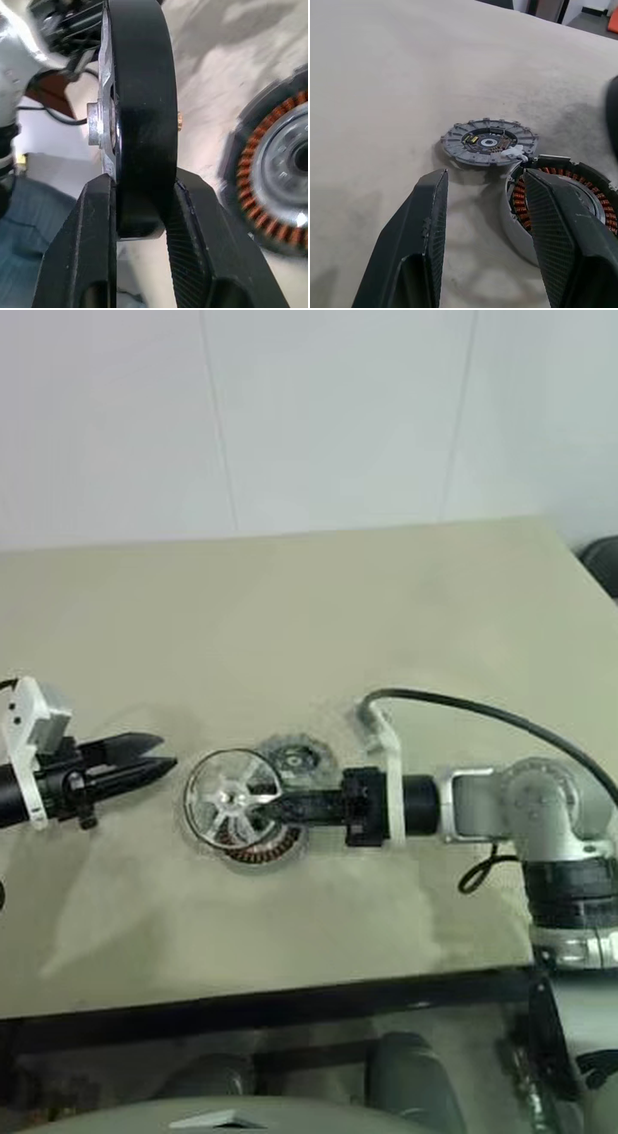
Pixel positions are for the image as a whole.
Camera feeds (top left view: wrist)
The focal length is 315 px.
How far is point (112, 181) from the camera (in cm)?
8.6
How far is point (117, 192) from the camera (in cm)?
8.2
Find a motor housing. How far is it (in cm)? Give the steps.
Position in the image: (305, 161)
Endpoints: (293, 74), (293, 256)
Span in the image = 256 - 74 = 182 px
Real span ≈ 9.1 cm
Distance = focal length × real span / span in the image = 315 × 9.1 / 182 = 15.8 cm
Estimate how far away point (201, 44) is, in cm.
28.7
